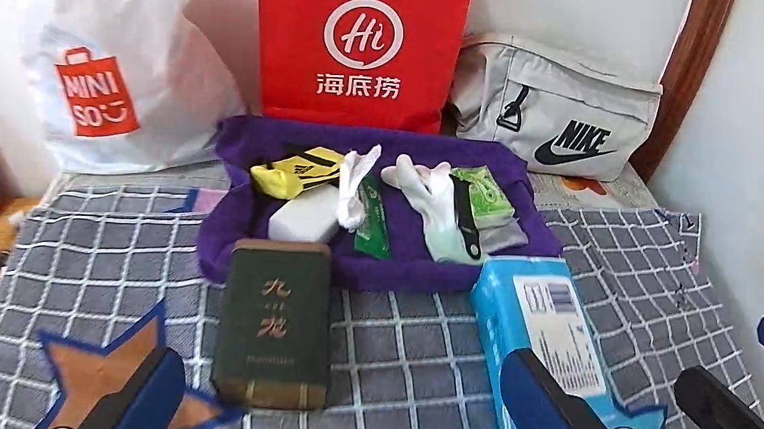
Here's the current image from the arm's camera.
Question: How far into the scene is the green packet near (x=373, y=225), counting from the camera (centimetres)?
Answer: About 39.3 cm.

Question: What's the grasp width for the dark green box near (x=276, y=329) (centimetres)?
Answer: Maybe 7.7 cm.

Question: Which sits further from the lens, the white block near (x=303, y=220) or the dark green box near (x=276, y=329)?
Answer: The white block is more distant.

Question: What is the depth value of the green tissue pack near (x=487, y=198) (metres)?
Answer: I'd say 0.413 m.

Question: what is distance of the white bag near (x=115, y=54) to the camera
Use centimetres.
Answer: About 30.4 cm.

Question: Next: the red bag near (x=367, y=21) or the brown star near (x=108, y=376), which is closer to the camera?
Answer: The brown star is closest.

